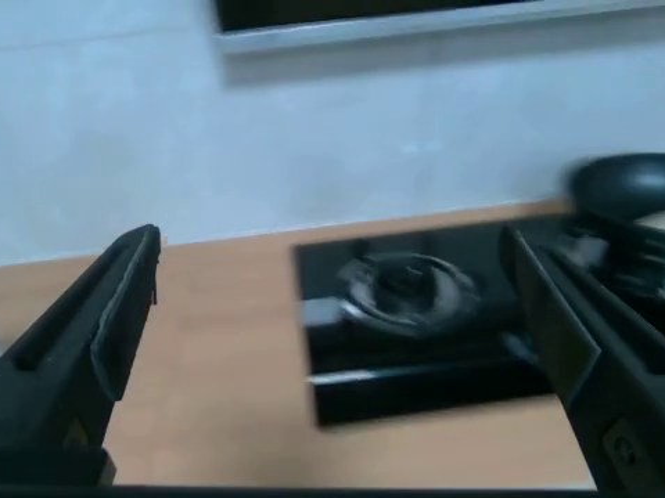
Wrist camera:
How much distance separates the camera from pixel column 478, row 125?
0.925 meters
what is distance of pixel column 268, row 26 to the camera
0.705 meters
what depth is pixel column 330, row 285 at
0.771 meters
